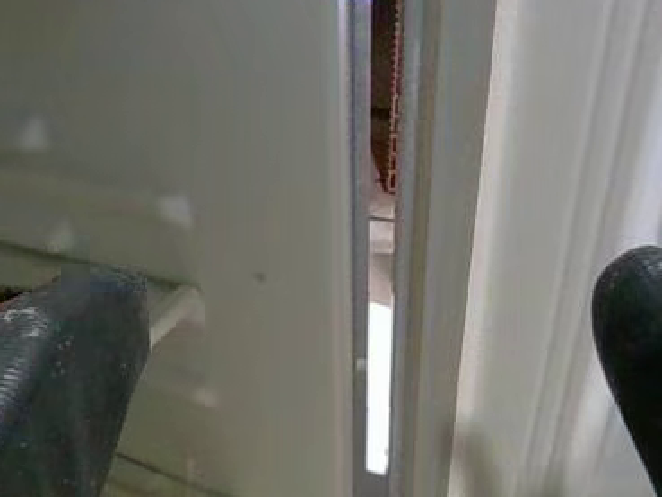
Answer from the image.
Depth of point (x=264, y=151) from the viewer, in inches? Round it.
It's roughly 14 in from the lens.
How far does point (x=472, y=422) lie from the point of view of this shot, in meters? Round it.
Close to 0.38 m.
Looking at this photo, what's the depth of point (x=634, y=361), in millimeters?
91 mm from the camera.
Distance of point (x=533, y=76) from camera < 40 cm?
yes
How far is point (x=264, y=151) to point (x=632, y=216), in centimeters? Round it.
The distance is about 17 cm.
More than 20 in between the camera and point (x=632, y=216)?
no
